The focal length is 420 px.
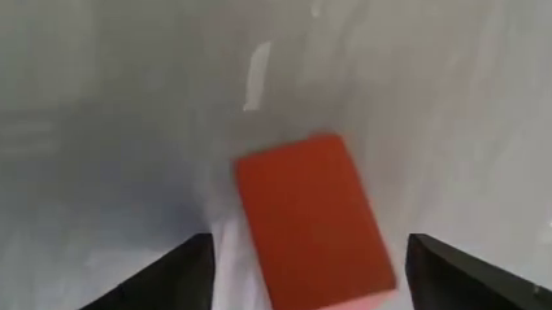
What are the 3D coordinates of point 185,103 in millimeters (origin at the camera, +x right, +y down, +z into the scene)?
(-23, -13, 109)

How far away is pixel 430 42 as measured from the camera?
0.121 metres

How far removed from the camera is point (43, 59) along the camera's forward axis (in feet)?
0.321

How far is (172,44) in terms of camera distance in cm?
10.4

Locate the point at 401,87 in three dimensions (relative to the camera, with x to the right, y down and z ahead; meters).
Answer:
(0.036, -0.019, 0.123)

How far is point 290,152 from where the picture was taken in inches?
4.51

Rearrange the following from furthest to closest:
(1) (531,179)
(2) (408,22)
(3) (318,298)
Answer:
(1) (531,179)
(2) (408,22)
(3) (318,298)

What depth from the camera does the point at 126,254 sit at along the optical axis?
0.116 metres

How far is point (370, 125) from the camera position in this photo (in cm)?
12.4

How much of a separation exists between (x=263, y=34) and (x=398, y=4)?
0.038 metres

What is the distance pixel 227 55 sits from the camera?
0.108 meters

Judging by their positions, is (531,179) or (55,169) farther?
(531,179)

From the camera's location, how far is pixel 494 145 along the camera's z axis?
13.7 cm

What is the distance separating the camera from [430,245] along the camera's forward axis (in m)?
0.096

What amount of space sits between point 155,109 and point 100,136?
0.015m

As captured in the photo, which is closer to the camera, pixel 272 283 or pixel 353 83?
pixel 272 283

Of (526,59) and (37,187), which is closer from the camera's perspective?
(37,187)

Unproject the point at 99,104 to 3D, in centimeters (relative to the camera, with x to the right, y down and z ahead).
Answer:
(-4.3, -1.2, 10.4)

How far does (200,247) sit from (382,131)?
0.208 feet

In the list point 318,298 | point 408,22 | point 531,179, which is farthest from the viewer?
point 531,179

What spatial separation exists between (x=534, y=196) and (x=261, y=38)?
110 millimetres
